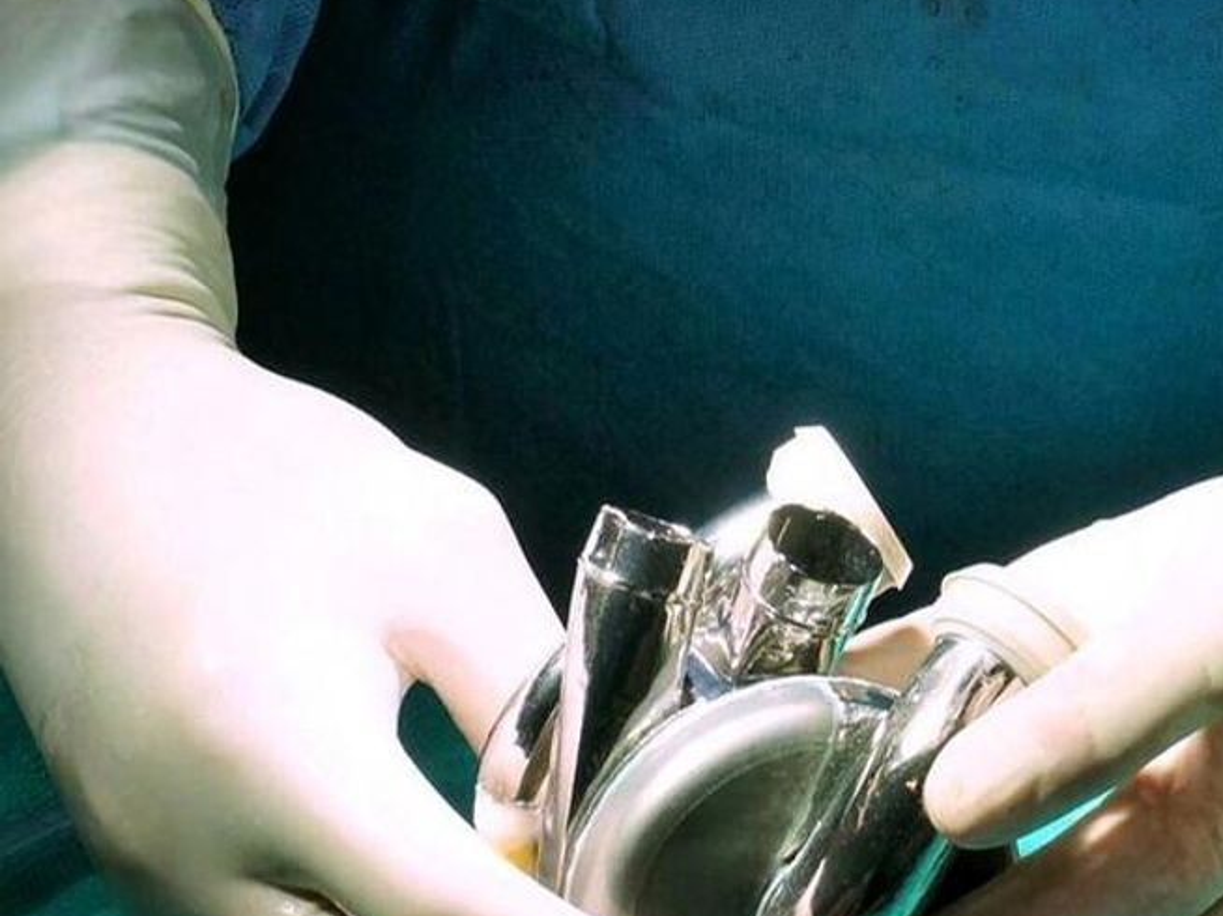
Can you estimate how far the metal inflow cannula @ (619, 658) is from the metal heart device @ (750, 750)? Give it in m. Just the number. 0.025
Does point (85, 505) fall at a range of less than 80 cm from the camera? Yes
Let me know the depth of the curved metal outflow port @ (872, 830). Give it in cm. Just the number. 40.1
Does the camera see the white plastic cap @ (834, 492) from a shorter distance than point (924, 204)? Yes
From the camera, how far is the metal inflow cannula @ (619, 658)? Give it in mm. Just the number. 402
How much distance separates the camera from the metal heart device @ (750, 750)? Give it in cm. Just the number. 39.6
